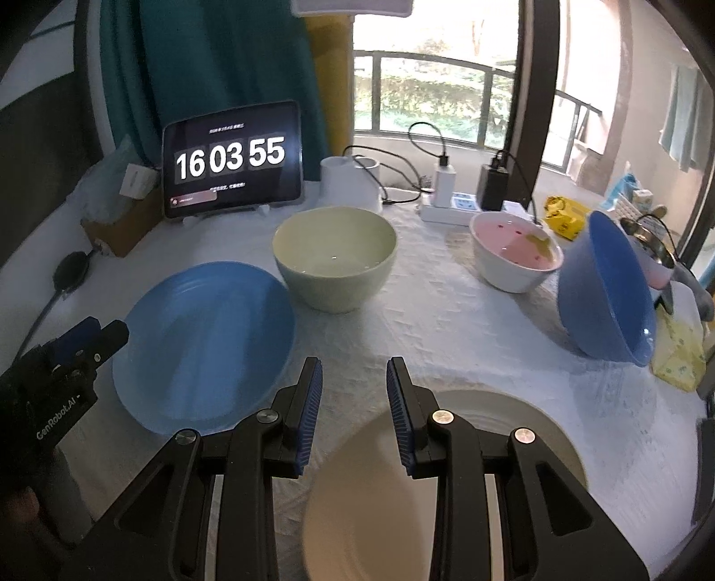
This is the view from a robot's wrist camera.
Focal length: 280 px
Of the spot at pixel x=462, y=347 and the spot at pixel x=382, y=293, the one farther from the camera is the spot at pixel x=382, y=293.
The real-world distance between the spot at pixel x=271, y=427 and the spot at pixel x=583, y=317 is approximately 25.2 centimeters.
The z-distance from the camera to the spot at pixel x=271, y=427 is 7.3 centimeters.
The camera is separated from the spot at pixel x=583, y=317 by 17.9 centimeters.
